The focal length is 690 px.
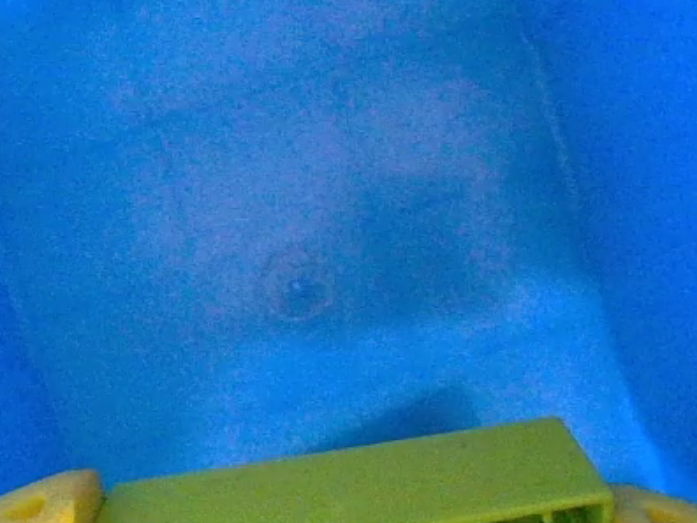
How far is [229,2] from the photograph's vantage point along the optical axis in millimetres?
149

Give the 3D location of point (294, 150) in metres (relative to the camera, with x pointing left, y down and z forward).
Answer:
(0.012, -0.024, 0.150)

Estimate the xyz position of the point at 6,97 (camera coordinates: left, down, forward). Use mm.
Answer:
(76, -36, 152)

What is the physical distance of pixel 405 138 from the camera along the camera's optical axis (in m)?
0.148

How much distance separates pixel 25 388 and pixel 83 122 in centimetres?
5.9

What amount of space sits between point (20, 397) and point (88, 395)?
1.4 centimetres

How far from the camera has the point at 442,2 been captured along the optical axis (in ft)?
0.478

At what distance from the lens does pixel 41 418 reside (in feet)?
0.493

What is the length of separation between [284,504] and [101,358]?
8.6 cm

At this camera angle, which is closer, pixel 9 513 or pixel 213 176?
pixel 9 513

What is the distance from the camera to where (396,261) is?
15.0 cm

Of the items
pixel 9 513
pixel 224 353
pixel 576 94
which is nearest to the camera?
pixel 9 513

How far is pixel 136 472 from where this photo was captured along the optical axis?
0.154 m

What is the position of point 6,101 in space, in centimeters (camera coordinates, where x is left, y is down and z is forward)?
(7.6, -3.6, 15.2)

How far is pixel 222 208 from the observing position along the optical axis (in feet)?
0.496

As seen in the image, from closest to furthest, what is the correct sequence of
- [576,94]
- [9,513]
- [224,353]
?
[9,513]
[576,94]
[224,353]

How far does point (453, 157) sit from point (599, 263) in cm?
3.7

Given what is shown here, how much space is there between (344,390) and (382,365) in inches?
0.40

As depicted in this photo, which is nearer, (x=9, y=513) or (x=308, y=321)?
(x=9, y=513)

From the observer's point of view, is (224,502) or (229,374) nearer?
(224,502)

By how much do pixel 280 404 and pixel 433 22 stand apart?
8.9 centimetres

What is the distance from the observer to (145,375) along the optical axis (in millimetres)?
154

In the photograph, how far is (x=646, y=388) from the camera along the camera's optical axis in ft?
0.448
